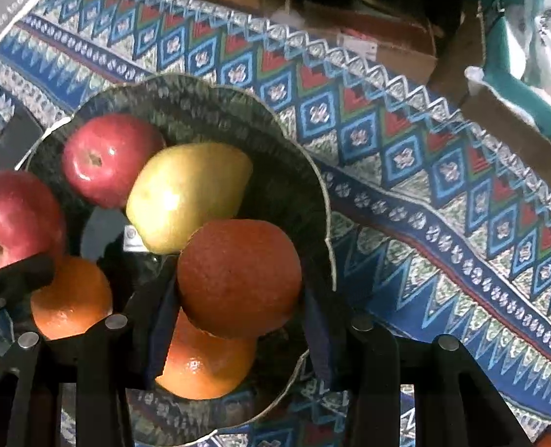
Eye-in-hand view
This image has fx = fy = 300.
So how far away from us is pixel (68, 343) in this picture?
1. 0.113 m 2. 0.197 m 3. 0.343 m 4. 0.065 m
4.

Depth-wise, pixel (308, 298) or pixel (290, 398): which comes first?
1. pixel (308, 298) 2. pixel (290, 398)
1.

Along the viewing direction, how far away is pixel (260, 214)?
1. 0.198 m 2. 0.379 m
1.

